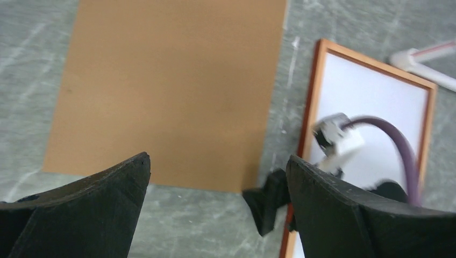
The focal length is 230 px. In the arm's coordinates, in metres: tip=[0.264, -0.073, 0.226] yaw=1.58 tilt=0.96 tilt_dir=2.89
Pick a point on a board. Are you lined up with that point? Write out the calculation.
Board: pixel (358, 87)
Where the gripper would land, going straight down: (173, 144)
Error right in the image: about 0.364 m
Error up in the image: about 0.117 m
Image right, in the arm's axes = (cos(yaw), sin(yaw)) = (cos(1.58), sin(1.58)) = (-0.009, 1.000)
Image up, in the arm's axes = (-sin(yaw), cos(yaw)) = (-1.000, -0.009)
Move = error right * image right + error up * image up = 0.364 * (-0.009, 1.000) + 0.117 * (-1.000, -0.009) = (-0.120, 0.363) m
Goal = tip + move = (0.264, -0.073) + (-0.120, 0.363) = (0.144, 0.290) m
Distance to move = sqrt((-0.120)^2 + 0.363^2) = 0.382 m
Lined up (within 0.02 m)? 0.382 >= 0.02, so no
